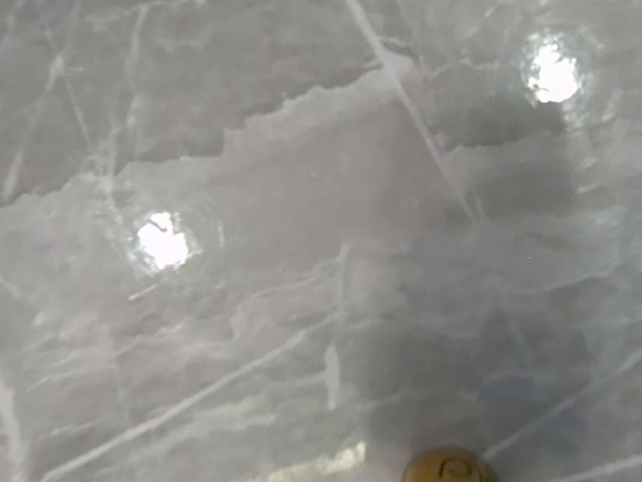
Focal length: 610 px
[request] In three-dimensional space, how far apart are the point at (x=263, y=68) and the point at (x=636, y=169)?
[reply] Around 0.069 m.
[request] In three-dimensional space, how far apart are the point at (x=494, y=395) and the point at (x=518, y=263)?
[reply] Around 0.023 m.
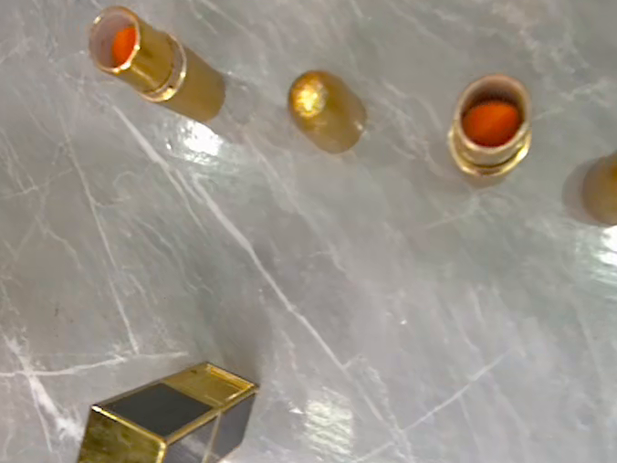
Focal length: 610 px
[request] In three-dimensional space, how far apart are the point at (x=263, y=22) and the point at (x=378, y=133)?
[reply] Around 0.055 m.
[request] In three-dimensional space, how far apart are the point at (x=213, y=102) and the point at (x=496, y=388)?
[reply] Around 0.129 m.
